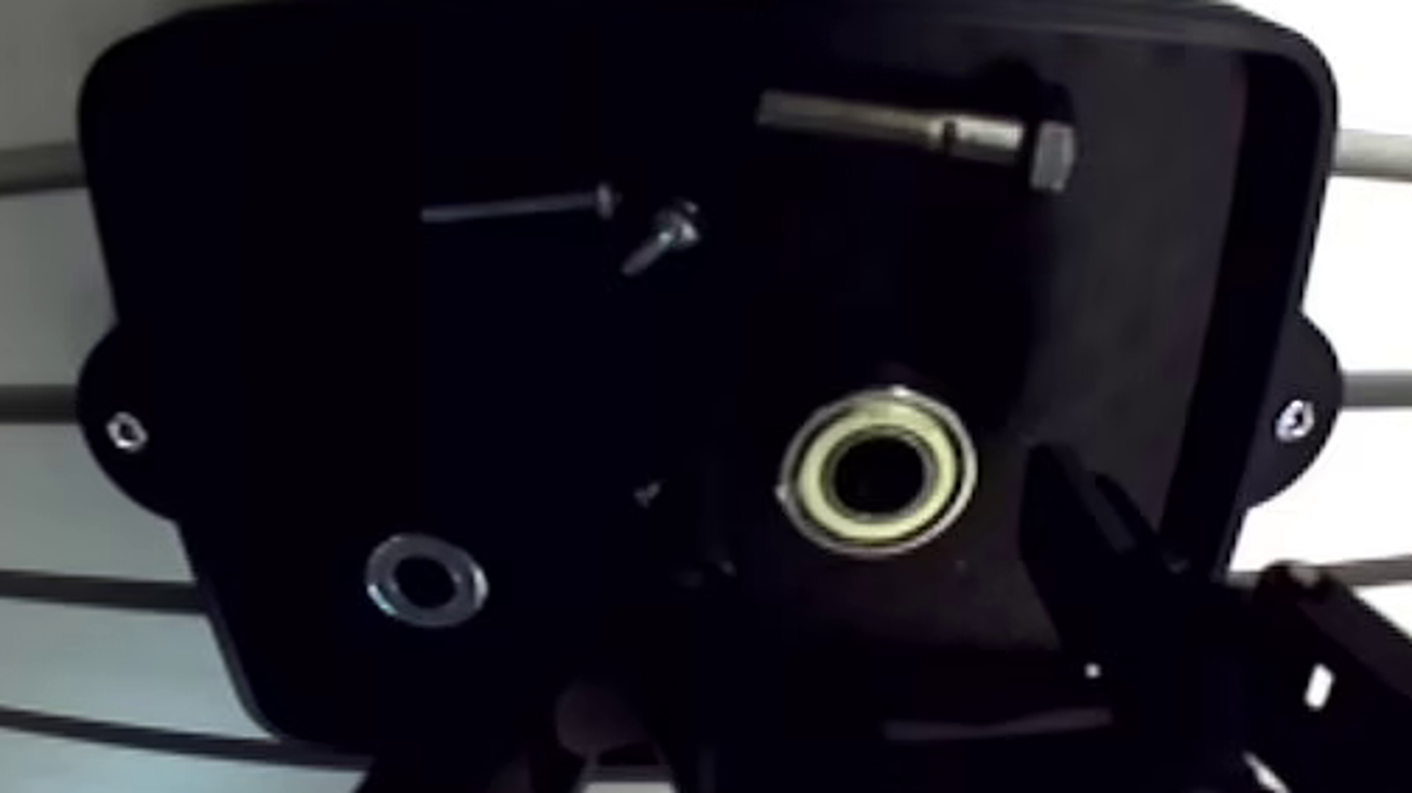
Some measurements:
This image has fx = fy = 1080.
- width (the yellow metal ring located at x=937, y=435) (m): 0.034
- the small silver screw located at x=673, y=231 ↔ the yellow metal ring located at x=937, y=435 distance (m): 0.058
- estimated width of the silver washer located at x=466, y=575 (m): 0.024
